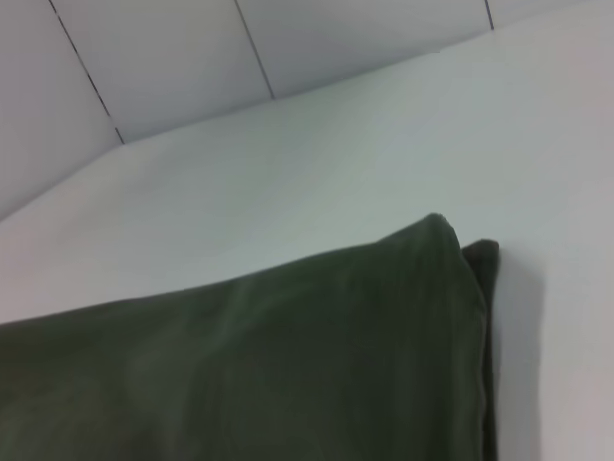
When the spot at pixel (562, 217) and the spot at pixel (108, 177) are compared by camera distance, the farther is the spot at pixel (108, 177).
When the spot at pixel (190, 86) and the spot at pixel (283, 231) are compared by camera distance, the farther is the spot at pixel (190, 86).
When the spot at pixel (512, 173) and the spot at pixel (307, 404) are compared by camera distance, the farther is the spot at pixel (512, 173).
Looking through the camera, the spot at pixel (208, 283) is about 48.5 cm away.
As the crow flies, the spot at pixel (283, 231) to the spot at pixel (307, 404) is 25.5 cm.
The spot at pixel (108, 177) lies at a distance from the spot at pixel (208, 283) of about 62.1 cm.
